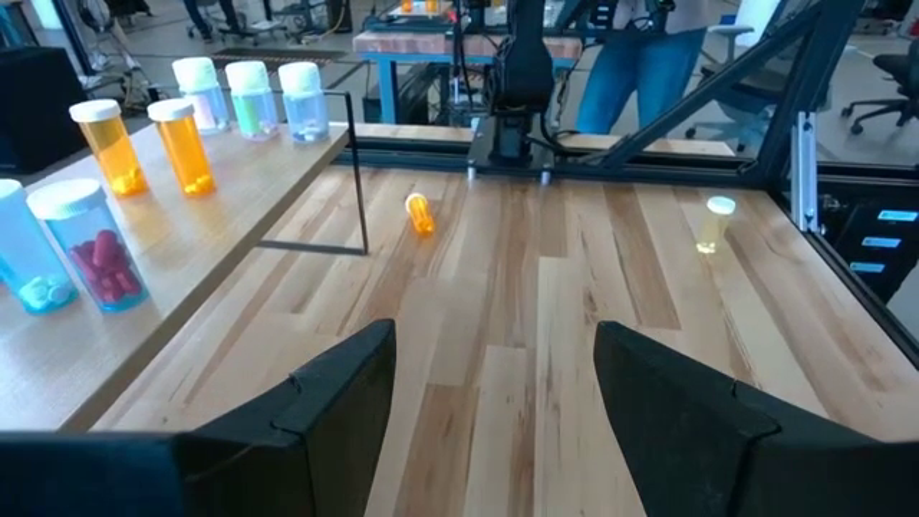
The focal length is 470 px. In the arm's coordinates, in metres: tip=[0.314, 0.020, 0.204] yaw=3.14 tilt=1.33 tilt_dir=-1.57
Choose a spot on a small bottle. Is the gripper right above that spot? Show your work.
Small bottle: pixel (94, 114)
Where the gripper would land: below the picture
Offset right in the picture ~ -0.253 m
Offset up in the picture ~ 0.225 m
Picture right, in the arm's axes = (cos(yaw), sin(yaw)) = (cos(3.14), sin(3.14)) = (-1.000, 0.002)
Picture up, in the arm's axes = (-sin(yaw), cos(yaw)) = (-0.002, -1.000)
Move = offset right * picture right + offset up * picture up = -0.253 * (-1.000, 0.002) + 0.225 * (-0.002, -1.000) = (0.253, -0.226) m
New position = tip + move = (0.314, 0.020) + (0.253, -0.226) = (0.567, -0.206) m
Length of the move = sqrt(0.253**2 + (-0.226)**2) = 0.339 m
Lined up (within 0.02 m)? 0.339 >= 0.02, so no
